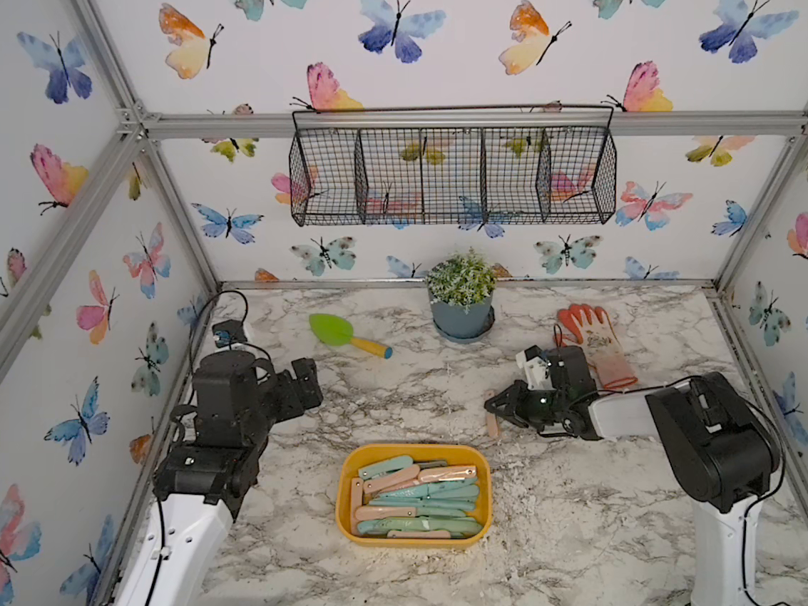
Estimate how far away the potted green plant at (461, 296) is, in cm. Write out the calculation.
Real span ≈ 12.3 cm
Opposite edges: (429, 300), (493, 291)
Span in pixels = √((493 - 429)² + (300 - 291)²) = 65 px
Focal length ≈ 540 px
Depth = focal length · real span / span in pixels = 540 · 12.3 / 65 = 102.2 cm
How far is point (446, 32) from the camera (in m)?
0.863
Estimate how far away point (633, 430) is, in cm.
70.1
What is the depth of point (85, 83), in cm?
85.1
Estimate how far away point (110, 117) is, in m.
0.914
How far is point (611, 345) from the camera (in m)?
1.111
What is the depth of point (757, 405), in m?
1.051
